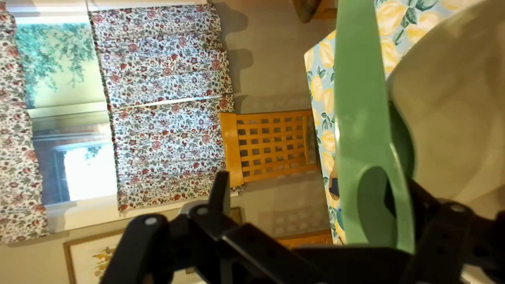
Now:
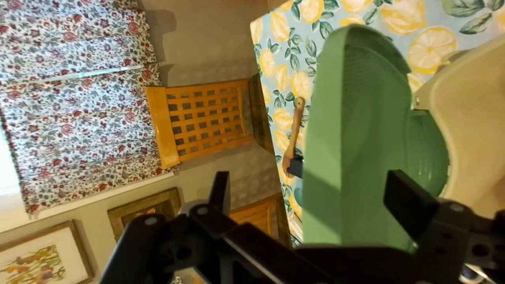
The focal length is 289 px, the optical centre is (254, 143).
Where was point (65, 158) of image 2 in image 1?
[152, 169]
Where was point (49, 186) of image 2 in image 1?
[137, 191]
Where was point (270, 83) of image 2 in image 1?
[318, 106]
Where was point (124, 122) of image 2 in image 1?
[200, 143]
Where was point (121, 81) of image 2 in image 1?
[202, 108]
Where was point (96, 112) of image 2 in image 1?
[179, 132]
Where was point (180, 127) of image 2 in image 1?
[247, 150]
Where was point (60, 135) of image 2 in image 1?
[150, 149]
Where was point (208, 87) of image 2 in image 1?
[275, 115]
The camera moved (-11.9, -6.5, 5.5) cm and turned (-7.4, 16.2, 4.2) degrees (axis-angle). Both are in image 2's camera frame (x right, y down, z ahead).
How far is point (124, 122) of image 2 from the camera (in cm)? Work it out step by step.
Match in image 1: (200, 143)
Lens distortion: small
Corrected for the turn = (200, 143) rotated by (7.4, -16.2, -4.2) degrees = (106, 111)
Shift in x = 106 − 124 = -18 px
Pixels from centre = 106 − 254 = -148 px
Depth = (focal length × move right − pixels from centre × move ahead) / shift = (289 × (-11.9) − (-148) × 5.5) / (-18) = (-3439.1 − (-814)) / (-18) = -2625.1 / (-18) = 145.8 cm
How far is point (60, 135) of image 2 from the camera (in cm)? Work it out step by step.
Match in image 1: (150, 149)
Lens distortion: small
Corrected for the turn = (150, 149) rotated by (7.4, -16.2, -4.2) degrees = (43, 122)
Shift in x = 43 − 60 = -17 px
Pixels from centre = 43 − 254 = -211 px
Depth = (focal length × move right − pixels from centre × move ahead) / shift = (289 × (-11.9) − (-211) × 5.5) / (-17) = (-3439.1 − (-1160.5)) / (-17) = -2278.6 / (-17) = 134.0 cm
